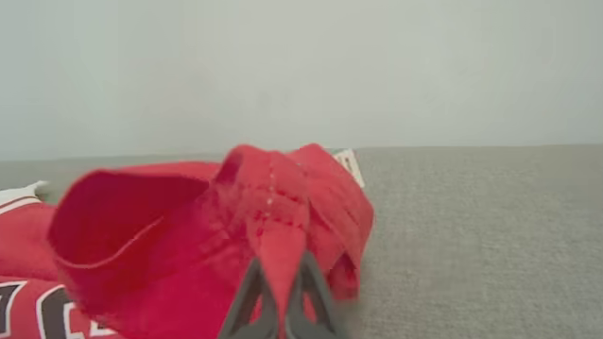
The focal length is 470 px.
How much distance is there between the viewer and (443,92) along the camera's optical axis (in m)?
0.527

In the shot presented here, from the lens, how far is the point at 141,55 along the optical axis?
1.851 feet

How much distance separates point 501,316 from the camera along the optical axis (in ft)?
0.652

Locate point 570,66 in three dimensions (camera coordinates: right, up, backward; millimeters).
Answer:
(279, 106, -496)

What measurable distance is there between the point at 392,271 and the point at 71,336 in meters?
0.156

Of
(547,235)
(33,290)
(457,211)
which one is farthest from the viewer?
(457,211)

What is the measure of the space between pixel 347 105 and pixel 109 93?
11.57 inches

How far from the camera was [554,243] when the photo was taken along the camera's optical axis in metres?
0.246

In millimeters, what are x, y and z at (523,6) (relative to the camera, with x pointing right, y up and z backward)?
(220, 160, -484)

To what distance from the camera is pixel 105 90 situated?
0.588m

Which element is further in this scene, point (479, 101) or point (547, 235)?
point (479, 101)

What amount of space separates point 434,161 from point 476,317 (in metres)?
0.177

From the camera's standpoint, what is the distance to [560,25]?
484mm

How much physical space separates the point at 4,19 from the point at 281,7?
334 mm

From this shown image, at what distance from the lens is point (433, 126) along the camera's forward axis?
543 mm

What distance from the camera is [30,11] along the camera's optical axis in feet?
1.851

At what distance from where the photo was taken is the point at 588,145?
0.389 meters

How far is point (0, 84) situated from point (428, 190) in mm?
568

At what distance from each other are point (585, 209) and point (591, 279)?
0.073 metres

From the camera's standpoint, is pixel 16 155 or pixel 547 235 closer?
pixel 547 235

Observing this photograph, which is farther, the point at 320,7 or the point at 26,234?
the point at 320,7

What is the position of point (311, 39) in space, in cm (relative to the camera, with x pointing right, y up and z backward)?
(1.1, 13.9, -52.9)

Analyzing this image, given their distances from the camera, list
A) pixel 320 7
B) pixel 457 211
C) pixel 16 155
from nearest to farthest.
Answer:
pixel 457 211
pixel 320 7
pixel 16 155
